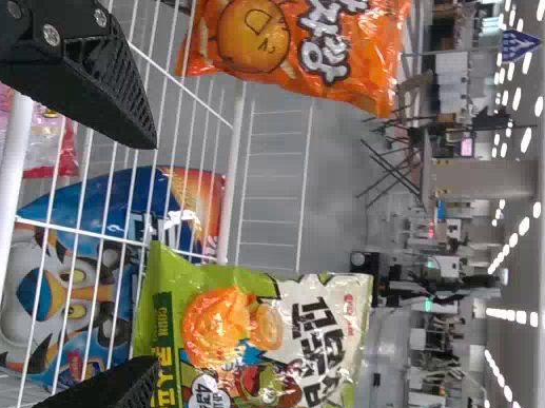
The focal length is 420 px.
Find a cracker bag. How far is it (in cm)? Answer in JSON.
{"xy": [247, 342], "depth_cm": 38.9}
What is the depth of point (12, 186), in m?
0.260
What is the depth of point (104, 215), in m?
0.411
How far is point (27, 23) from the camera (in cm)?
9.5
